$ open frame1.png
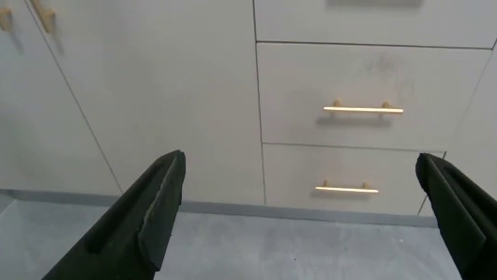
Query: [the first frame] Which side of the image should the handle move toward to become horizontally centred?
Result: left
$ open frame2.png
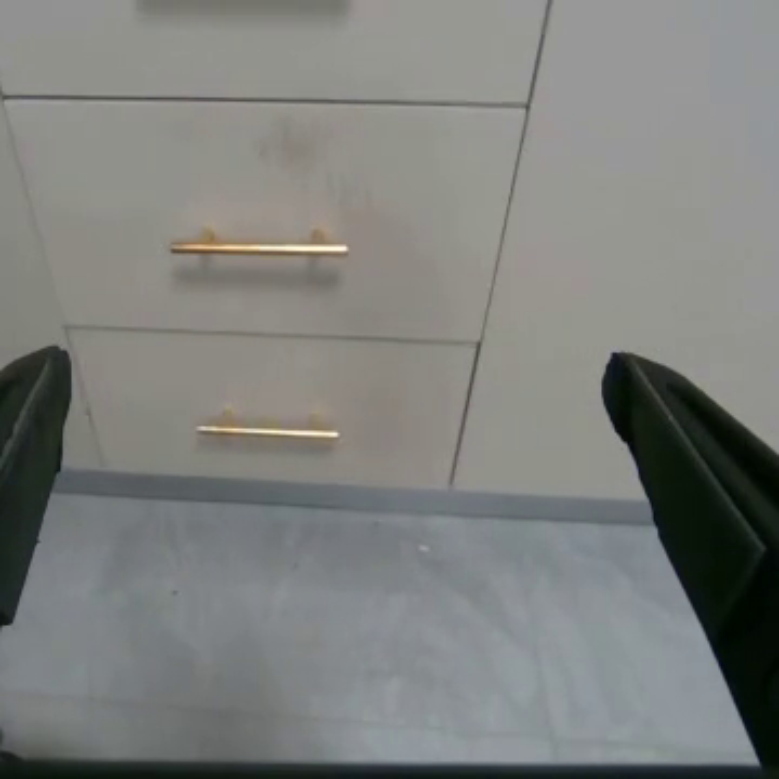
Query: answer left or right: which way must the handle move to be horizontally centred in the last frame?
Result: right
